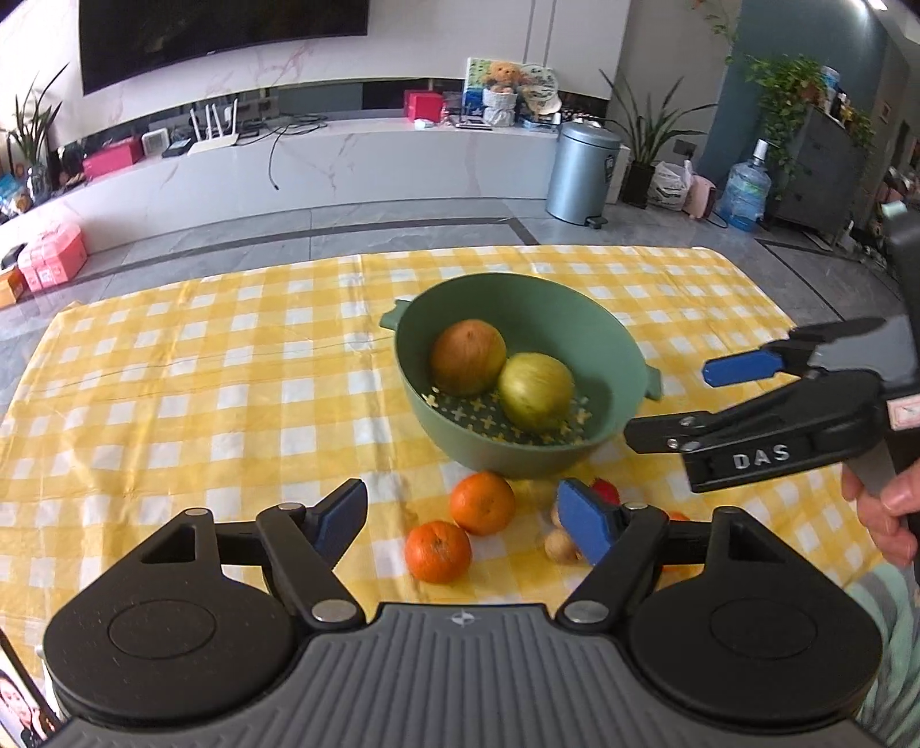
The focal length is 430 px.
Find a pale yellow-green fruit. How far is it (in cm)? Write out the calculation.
Pixel: (535, 382)
Endpoints: (523, 430), (545, 354)
Apparent span = sqrt((545 - 523)^2 + (430 - 354)^2) = 79 px
Actual span: about 6.2 cm
Depth = focal length * actual span / apparent span = 430 * 6.2 / 79 = 33.7 cm
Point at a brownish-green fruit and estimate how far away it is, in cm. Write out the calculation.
Pixel: (467, 354)
Endpoints: (449, 394), (484, 322)
Apparent span = sqrt((484 - 449)^2 + (394 - 322)^2) = 80 px
Actual span: about 6.7 cm
Depth = focal length * actual span / apparent span = 430 * 6.7 / 80 = 36.0 cm
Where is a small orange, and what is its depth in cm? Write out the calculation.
Pixel: (483, 502)
Endpoints: (451, 517), (512, 492)
Apparent span = sqrt((512 - 451)^2 + (517 - 492)^2) = 66 px
Actual span: about 4.5 cm
Depth = focal length * actual span / apparent span = 430 * 4.5 / 66 = 29.3 cm
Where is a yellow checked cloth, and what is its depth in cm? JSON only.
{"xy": [237, 393], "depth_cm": 35.9}
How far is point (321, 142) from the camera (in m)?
1.343
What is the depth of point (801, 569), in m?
0.058
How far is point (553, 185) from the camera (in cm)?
160.2
